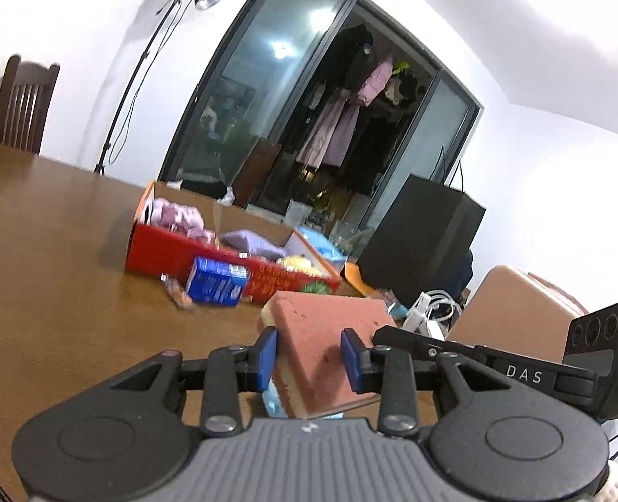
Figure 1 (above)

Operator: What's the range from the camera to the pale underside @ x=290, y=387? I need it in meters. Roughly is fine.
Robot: ~0.14 m
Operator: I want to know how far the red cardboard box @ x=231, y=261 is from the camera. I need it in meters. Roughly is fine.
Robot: ~0.40 m
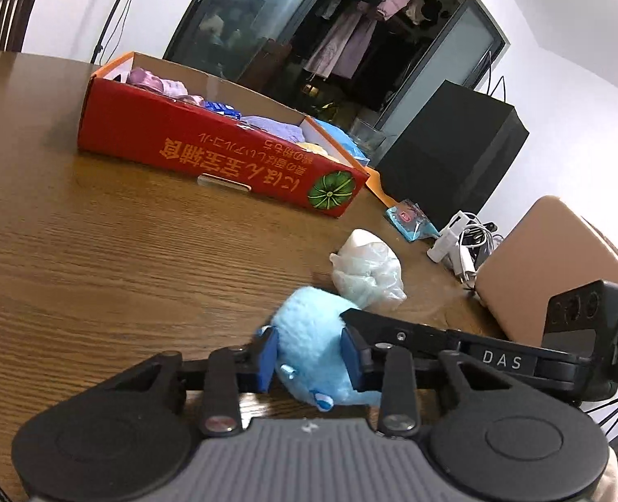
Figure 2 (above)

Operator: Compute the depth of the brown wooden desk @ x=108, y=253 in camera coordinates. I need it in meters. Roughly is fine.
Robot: ~0.16 m
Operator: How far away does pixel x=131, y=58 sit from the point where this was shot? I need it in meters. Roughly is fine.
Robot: ~0.31 m
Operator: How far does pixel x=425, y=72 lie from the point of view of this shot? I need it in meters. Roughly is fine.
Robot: ~2.06 m
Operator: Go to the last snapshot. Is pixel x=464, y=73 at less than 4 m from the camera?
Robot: yes
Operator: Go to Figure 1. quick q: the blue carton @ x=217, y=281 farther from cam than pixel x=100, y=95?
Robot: no
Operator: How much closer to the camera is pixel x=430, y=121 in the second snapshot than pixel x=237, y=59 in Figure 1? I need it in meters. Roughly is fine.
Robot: 1.10 m
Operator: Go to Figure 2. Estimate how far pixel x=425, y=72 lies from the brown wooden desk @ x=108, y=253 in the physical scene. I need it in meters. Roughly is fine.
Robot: ~2.62 m
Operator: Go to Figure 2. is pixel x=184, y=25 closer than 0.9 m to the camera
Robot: no
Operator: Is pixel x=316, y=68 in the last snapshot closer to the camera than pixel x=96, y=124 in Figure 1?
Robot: no
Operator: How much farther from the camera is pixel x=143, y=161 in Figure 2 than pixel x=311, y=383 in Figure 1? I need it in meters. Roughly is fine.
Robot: 0.12 m
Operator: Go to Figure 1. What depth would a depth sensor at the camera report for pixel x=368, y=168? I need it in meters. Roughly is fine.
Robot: ~3.51 m
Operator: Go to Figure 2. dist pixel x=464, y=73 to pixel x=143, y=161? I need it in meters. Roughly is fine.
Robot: ~2.89 m
